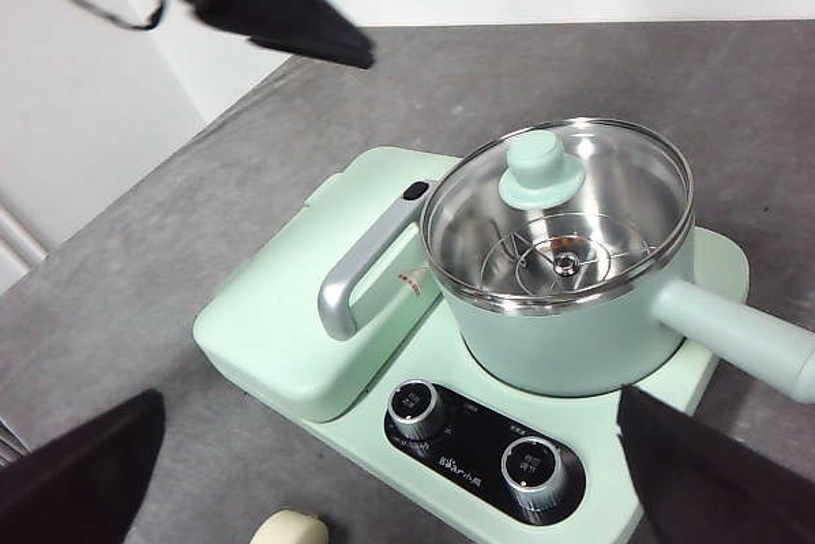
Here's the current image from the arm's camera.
fingertip-to-whole cooker @ 350,342 distance ... 11.8 inches
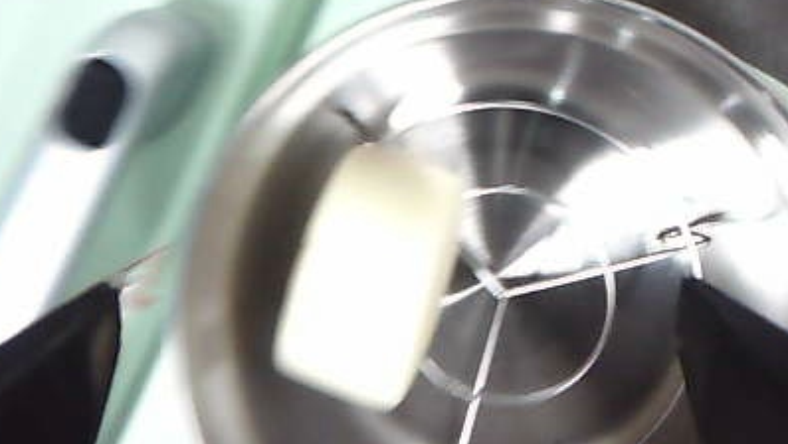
fingertip-to-smooth plain bun @ 367,274 distance ... 3.4 inches
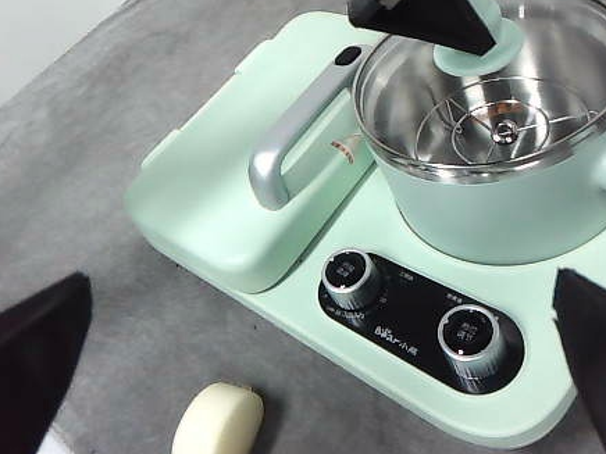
fingertip-to-smooth plain roll distance ... 12.0 inches
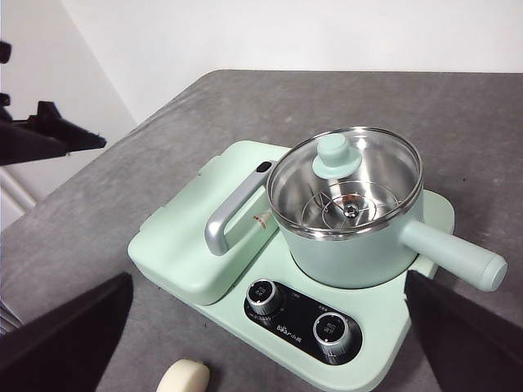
fingertip-to-green knob @ 333,153 distance ... 9.7 inches
